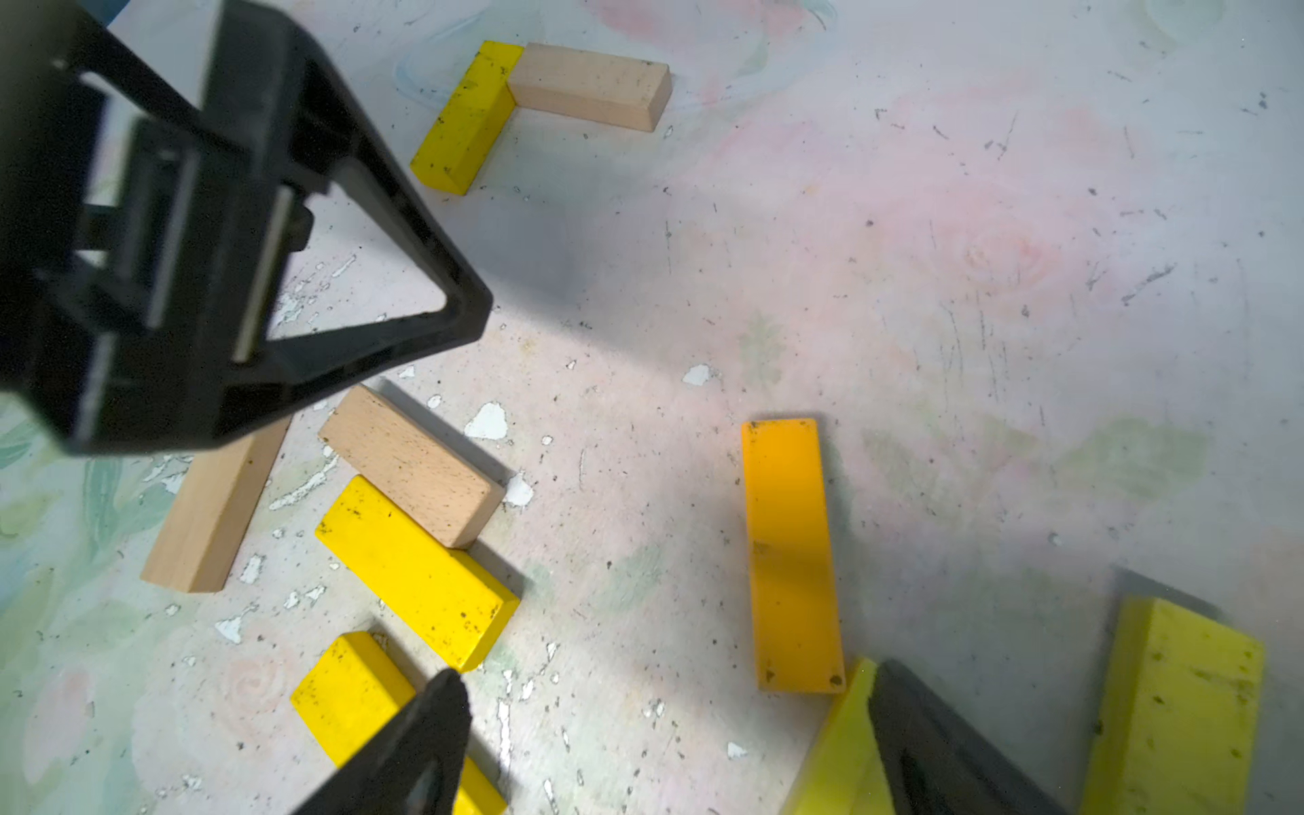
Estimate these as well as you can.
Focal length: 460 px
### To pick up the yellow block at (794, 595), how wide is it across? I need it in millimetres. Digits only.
29

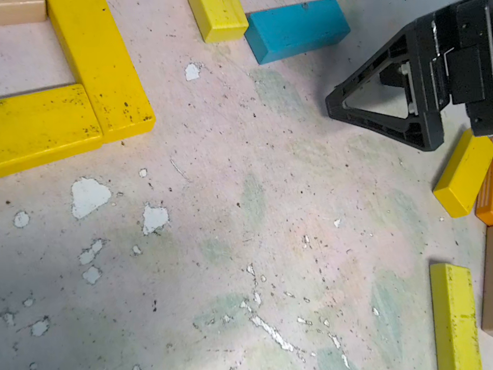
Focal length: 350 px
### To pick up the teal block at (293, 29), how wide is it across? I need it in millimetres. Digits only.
33

